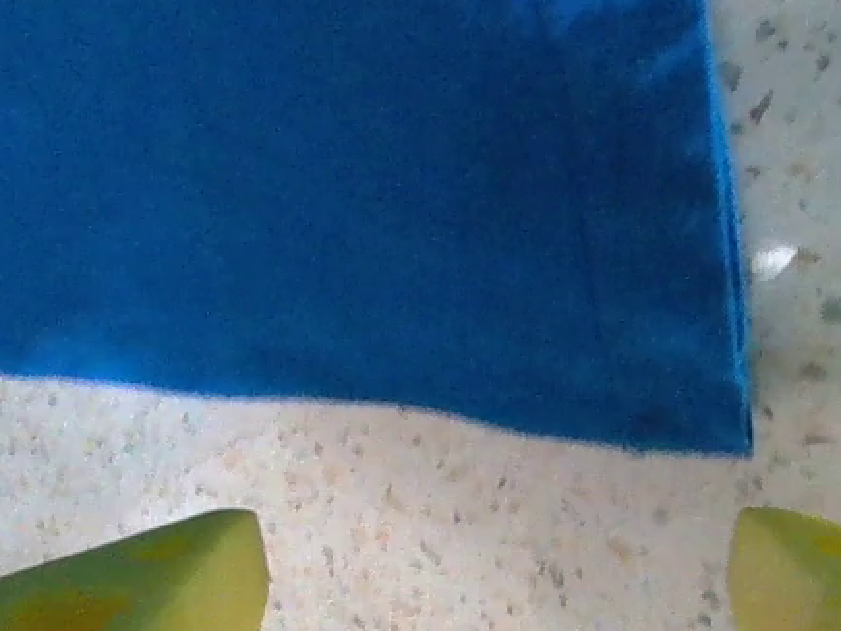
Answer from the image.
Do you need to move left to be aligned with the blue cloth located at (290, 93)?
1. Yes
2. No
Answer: 1. Yes
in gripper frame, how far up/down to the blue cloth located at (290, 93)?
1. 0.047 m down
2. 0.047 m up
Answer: 2. 0.047 m up
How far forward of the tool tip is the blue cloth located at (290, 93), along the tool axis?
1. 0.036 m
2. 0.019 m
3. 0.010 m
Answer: 1. 0.036 m
